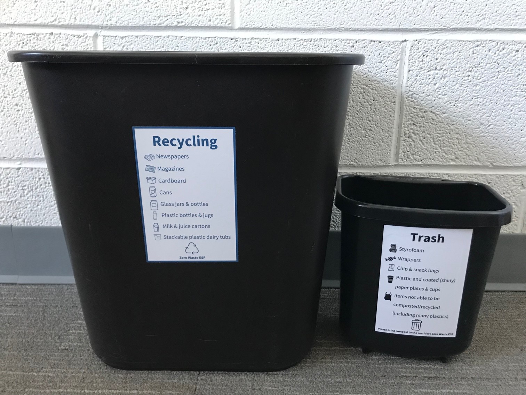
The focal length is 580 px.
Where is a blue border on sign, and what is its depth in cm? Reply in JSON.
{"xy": [234, 185], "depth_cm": 64.1}
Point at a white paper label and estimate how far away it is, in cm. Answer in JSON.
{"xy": [188, 193], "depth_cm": 64.2}
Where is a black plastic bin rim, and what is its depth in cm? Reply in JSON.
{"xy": [183, 58], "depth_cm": 58.4}
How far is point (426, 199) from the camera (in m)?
0.812
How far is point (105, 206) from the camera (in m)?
0.651
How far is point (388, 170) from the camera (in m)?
0.885
